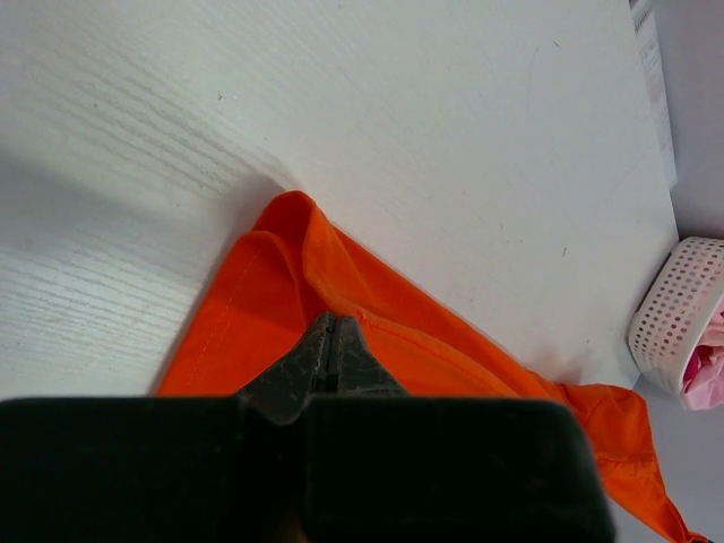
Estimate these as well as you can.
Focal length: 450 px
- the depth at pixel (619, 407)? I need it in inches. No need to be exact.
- Around 21in.
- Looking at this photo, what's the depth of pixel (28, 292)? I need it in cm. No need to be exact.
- 16cm from the camera.
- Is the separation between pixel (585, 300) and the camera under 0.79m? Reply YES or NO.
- YES
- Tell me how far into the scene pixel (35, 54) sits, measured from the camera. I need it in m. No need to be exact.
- About 0.14m.
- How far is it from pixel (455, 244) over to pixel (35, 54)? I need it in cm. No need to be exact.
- roughly 25cm
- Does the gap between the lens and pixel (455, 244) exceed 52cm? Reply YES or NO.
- NO
